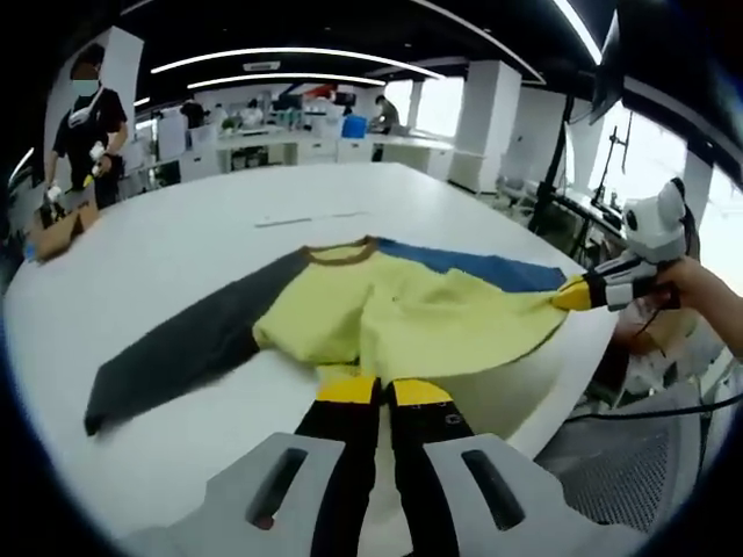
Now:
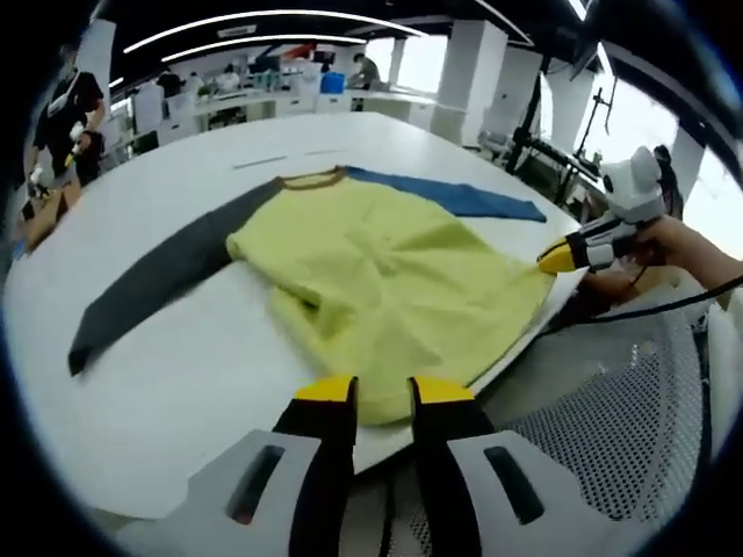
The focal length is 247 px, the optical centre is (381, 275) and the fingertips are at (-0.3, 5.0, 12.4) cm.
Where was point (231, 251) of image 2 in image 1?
[258, 340]
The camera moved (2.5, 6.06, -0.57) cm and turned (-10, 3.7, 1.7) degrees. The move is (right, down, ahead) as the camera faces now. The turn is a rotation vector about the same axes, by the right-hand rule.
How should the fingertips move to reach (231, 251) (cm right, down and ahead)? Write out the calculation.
In image 1: (258, 340)
Lens distortion: too large to triangulate
Depth ≈ 25.0 cm
Right of the camera ≈ -17.5 cm
Down from the camera ≈ -2.8 cm
Offset = (right, down, depth) - fingertips = (-17.5, -2.8, 25.0) - (-0.3, 5.0, 12.4) = (-17.2, -7.8, 12.6) cm
If I closed now, would that point be between the fingertips? no
